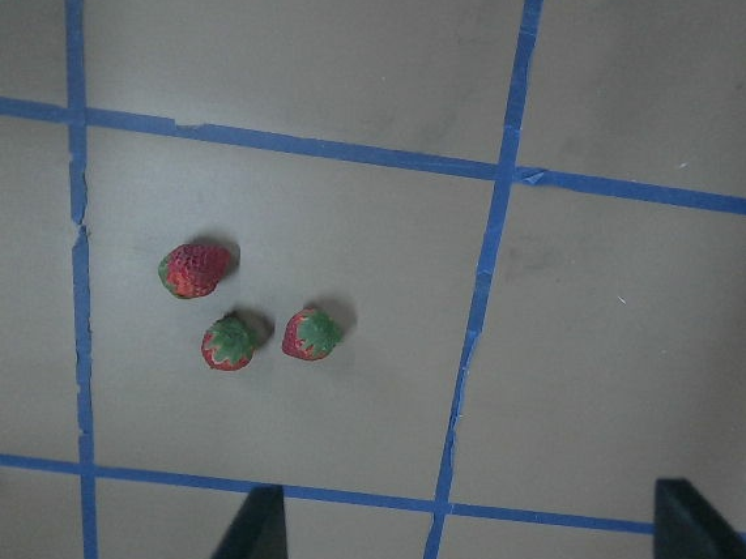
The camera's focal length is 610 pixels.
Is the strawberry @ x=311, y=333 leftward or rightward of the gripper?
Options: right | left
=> left
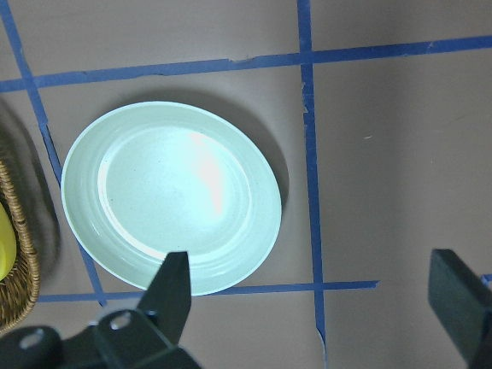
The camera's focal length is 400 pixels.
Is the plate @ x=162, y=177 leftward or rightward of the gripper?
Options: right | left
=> left
